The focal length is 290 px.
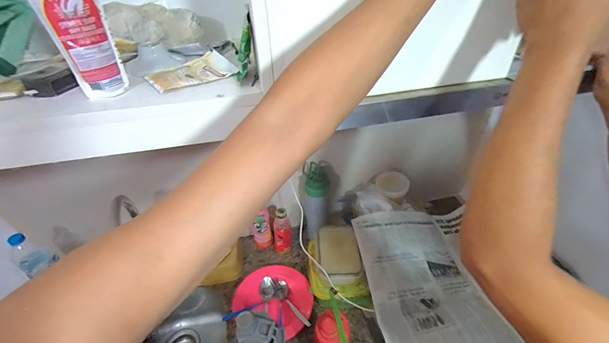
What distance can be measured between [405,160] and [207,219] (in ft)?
2.899

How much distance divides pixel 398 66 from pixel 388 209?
504mm

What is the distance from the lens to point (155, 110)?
38.4 cm

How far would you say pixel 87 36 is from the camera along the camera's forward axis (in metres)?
0.364

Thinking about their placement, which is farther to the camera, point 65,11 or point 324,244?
point 324,244

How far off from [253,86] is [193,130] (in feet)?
0.347

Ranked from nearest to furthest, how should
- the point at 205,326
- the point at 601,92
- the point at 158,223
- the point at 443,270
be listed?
the point at 158,223, the point at 601,92, the point at 443,270, the point at 205,326

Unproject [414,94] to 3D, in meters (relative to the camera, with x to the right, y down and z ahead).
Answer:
(0.168, -0.117, 0.448)

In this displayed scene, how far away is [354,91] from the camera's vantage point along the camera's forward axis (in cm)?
30.8

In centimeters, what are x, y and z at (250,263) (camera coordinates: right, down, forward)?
(-17.4, 29.7, 94.6)

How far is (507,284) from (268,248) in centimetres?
75.1

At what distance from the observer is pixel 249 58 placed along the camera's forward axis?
0.415m

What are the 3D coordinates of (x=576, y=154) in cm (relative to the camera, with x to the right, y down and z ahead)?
(65.5, -4.2, 70.9)

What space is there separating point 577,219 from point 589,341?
1.983 feet

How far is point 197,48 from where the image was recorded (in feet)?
1.624

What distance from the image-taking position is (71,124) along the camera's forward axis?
1.206 feet

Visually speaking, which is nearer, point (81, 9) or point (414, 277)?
point (81, 9)

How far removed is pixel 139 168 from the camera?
79.8cm

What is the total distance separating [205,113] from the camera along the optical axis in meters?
0.408

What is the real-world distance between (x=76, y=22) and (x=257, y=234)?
0.726 meters

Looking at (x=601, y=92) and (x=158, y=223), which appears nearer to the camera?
(x=158, y=223)

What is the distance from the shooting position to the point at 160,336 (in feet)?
3.101

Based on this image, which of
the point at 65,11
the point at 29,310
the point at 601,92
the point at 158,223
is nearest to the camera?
the point at 29,310
